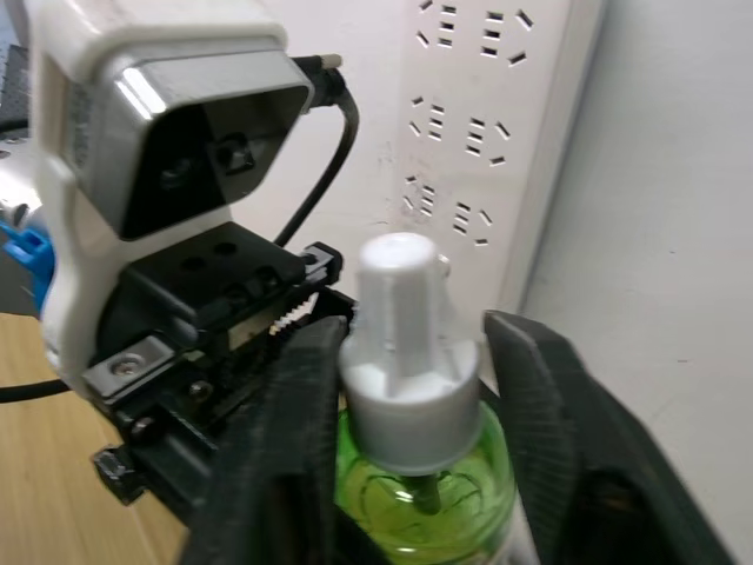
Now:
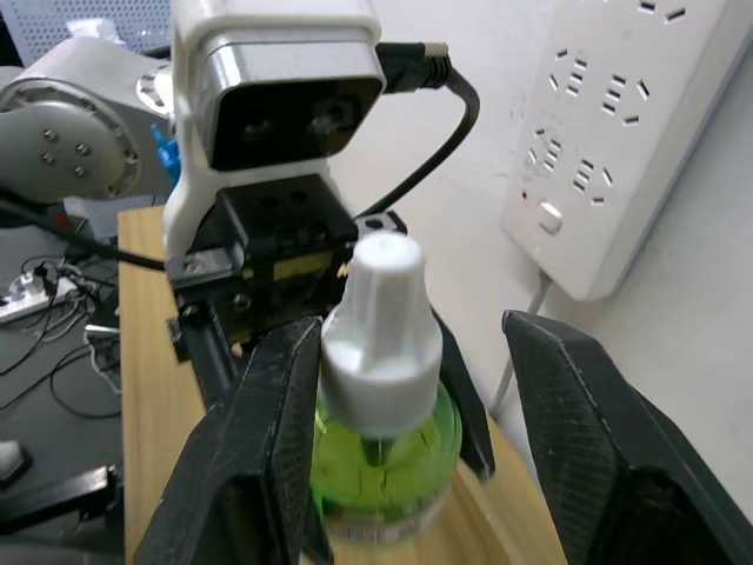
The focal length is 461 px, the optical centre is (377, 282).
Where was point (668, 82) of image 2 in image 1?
[524, 122]
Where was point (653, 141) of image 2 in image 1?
[522, 179]
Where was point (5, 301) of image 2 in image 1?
out of view
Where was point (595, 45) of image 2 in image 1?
[449, 90]
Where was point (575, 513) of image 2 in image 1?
on the gripper
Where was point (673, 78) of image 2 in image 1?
[528, 117]
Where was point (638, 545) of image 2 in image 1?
on the gripper
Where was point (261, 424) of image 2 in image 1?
on the gripper
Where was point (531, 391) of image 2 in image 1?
on the gripper
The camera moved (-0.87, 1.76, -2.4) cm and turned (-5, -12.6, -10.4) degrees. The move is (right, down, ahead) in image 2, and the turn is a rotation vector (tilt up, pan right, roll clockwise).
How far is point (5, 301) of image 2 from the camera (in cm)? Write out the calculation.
Same point in image 1: out of view, so can't triangulate
Estimated depth ≈ 114.5 cm
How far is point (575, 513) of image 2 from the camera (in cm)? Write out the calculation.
Same point in image 1: it moves with the camera, so can't triangulate
Estimated depth ≈ 6.8 cm
